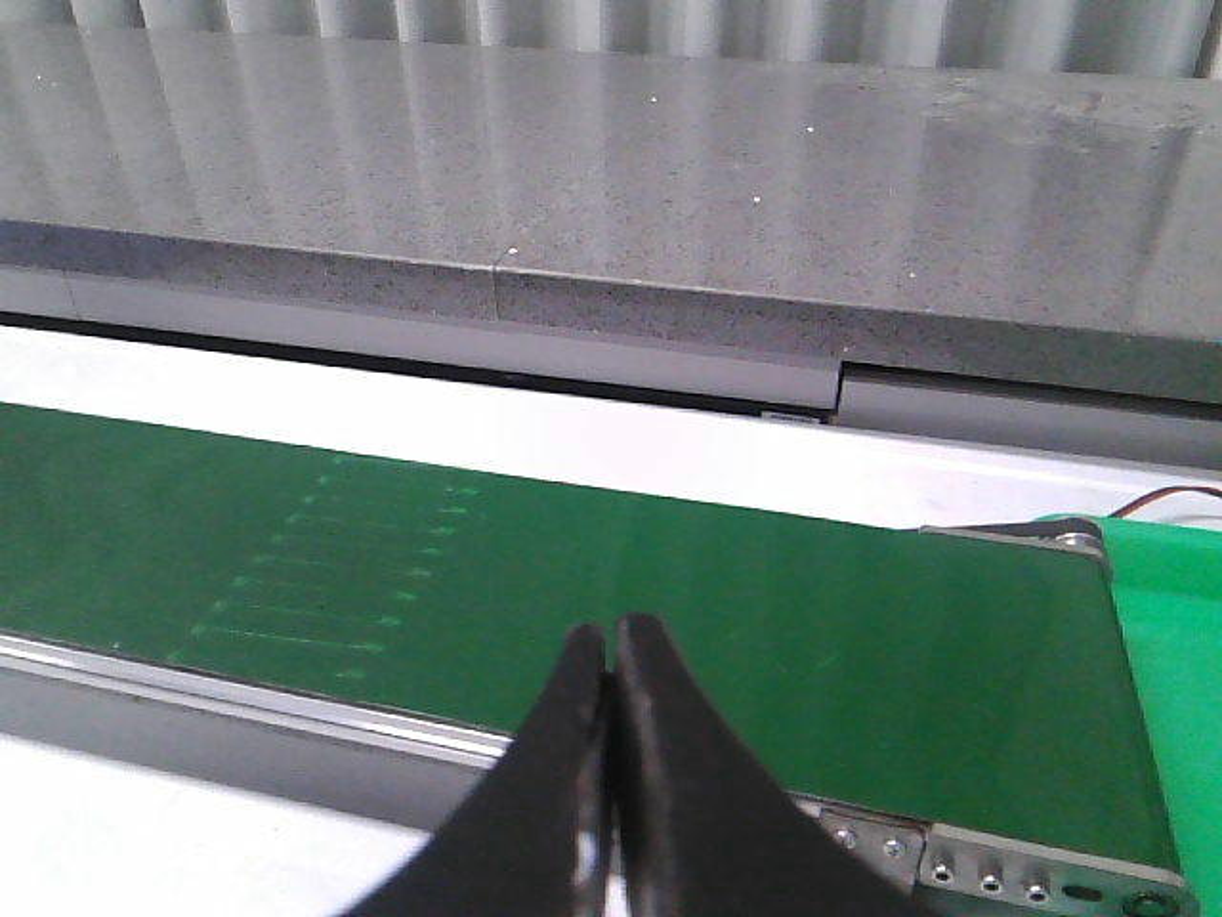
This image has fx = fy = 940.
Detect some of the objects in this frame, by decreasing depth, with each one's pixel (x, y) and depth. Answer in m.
green mat: [1167, 581], 0.475 m
green metal panel: [963, 682], 0.353 m

